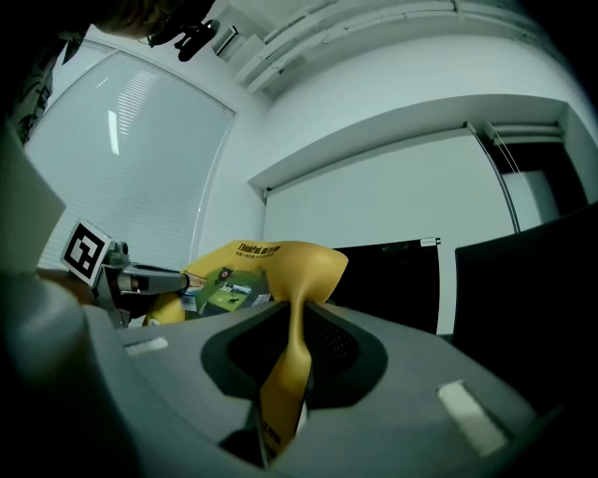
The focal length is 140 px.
How far do you reckon the spot at (216, 143) is from the spot at (222, 236), in centimetres? Roughly is fine. Tell me briefly.

About 64 centimeters apart.

What depth does the camera see the spot at (216, 306) at, in centimetres? Roughly is fine. Tell me briefly.

Maybe 16 centimeters.

how far away is the spot at (216, 143) from the camera in this shot
(Unit: centimetres) Roughly is fine. Tell me briefly.

It's 77 centimeters away.

I'm wondering how far the spot at (277, 214) is from the spot at (280, 160). (Unit: centimetres) Roughly is fine. Tell me briefly.

Approximately 33 centimeters.

Which has more distance from the camera: the spot at (277, 214) or the spot at (314, 146)? Tell me briefly.

the spot at (277, 214)

How far do you reckon the spot at (272, 187) is from the spot at (216, 306), in centimetres? Roughly is fine. Tell me briefly.

93 centimeters or so.

depth of the spot at (280, 160)
(Unit: centimetres) Roughly is fine. Tell me briefly.

Looks like 74 centimeters.

Camera distance of the spot at (272, 187), in centimetres? Roughly is fine. Tell me briefly.

That's 98 centimeters.

